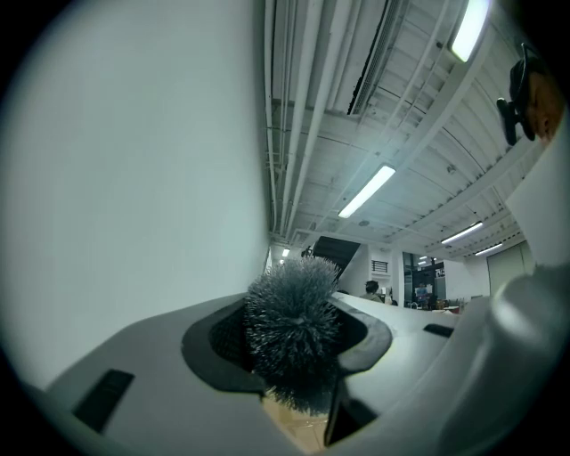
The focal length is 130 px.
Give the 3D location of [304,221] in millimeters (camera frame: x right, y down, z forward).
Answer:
(445, -140, 3209)

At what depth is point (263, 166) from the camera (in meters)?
1.522

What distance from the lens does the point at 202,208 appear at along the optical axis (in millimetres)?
566

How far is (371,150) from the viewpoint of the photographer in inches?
45.52

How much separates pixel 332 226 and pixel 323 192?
122.1 cm

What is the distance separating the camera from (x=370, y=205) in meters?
2.238

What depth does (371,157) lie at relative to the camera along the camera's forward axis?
1409mm

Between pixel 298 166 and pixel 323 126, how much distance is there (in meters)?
0.650

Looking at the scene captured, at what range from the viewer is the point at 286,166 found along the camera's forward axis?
1551mm

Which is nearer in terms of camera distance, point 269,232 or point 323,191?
point 323,191

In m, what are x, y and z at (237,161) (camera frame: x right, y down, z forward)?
(-0.325, -0.442, 0.828)

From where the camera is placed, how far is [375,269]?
3.665 meters

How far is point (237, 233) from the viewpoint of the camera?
1.131 m

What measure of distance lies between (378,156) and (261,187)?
1545 mm

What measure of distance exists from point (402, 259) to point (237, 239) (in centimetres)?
411.3

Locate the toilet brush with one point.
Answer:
(291, 329)

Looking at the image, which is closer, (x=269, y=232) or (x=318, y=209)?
(x=318, y=209)

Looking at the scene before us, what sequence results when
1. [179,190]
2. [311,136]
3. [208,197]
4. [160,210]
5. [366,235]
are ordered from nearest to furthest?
[160,210], [179,190], [208,197], [311,136], [366,235]
